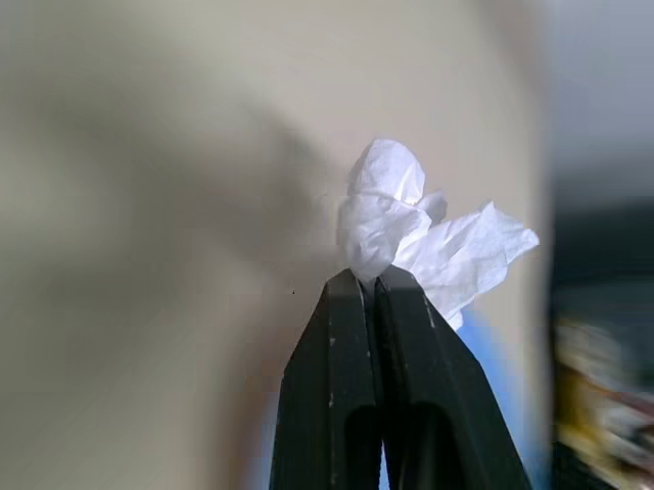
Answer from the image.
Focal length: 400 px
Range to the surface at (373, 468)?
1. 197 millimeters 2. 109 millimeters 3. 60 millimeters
3. 60 millimeters
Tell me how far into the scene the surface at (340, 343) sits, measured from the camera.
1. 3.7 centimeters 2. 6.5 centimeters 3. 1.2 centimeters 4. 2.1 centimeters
2. 6.5 centimeters
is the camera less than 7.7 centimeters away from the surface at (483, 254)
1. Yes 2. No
2. No
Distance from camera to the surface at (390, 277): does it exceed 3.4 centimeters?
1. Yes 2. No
1. Yes
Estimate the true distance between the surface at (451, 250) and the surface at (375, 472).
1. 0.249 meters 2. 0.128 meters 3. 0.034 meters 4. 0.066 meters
4. 0.066 meters
